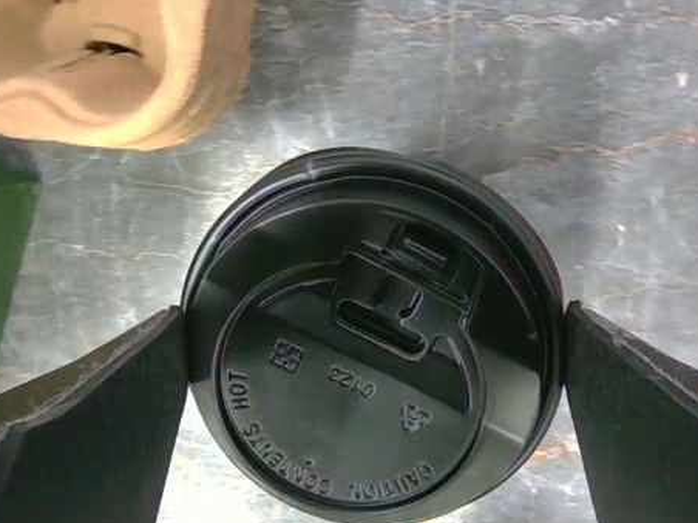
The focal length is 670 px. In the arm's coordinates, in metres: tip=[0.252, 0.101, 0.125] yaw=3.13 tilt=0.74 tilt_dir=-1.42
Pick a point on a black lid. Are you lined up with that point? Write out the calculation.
Black lid: at (374, 298)
Going straight down, the gripper lands at: (375, 322)
Error right in the picture ≈ 0.002 m
Error up in the picture ≈ 0.008 m
Picture right, in the arm's axes = (cos(yaw), sin(yaw)) = (cos(3.13), sin(3.13)) = (-1.000, 0.012)
Picture up, in the arm's axes = (-sin(yaw), cos(yaw)) = (-0.012, -1.000)
Move = error right × picture right + error up × picture up = 0.002 × (-1.000, 0.012) + 0.008 × (-0.012, -1.000) = (-0.002, -0.008) m
New position = tip + move = (0.252, 0.101) + (-0.002, -0.008) = (0.250, 0.093) m
Length of the move = √((-0.002)² + (-0.008)²) = 0.008 m
Lined up (within 0.02 m)? 0.008 < 0.02, so yes
